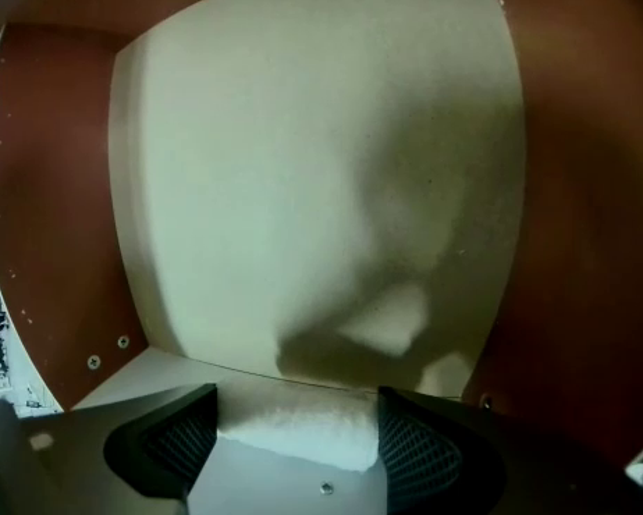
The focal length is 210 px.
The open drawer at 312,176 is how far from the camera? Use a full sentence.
The camera is separated from the open drawer at 312,176 by 98 mm.

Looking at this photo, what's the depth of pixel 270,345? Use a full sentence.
Along the camera's viewing axis, pixel 270,345 is 123 mm out.

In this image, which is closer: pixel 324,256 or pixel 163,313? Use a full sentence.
Between pixel 324,256 and pixel 163,313, the one more in the foreground is pixel 324,256.

